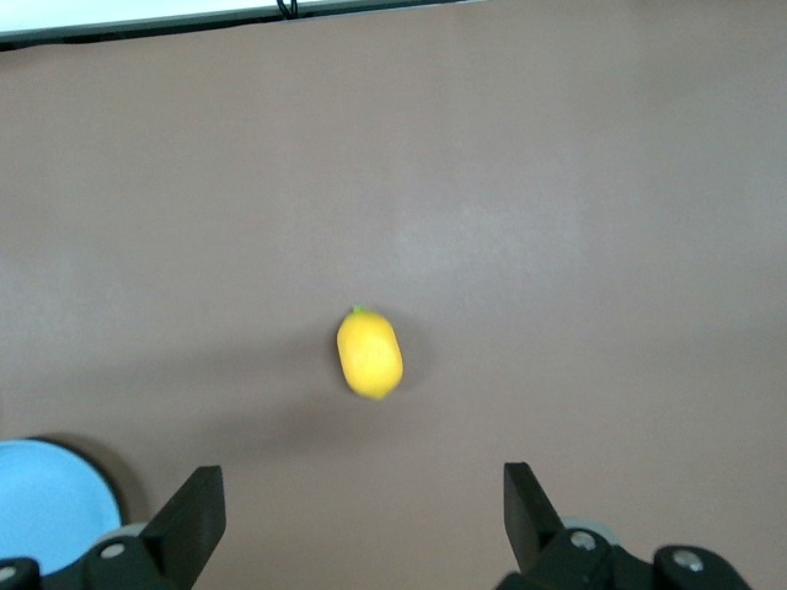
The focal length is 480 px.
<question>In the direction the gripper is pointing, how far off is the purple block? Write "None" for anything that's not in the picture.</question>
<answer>None</answer>
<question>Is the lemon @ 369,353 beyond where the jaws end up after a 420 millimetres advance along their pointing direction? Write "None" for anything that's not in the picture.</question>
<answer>No.</answer>
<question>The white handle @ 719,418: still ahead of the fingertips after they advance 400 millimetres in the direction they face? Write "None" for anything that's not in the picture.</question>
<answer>None</answer>
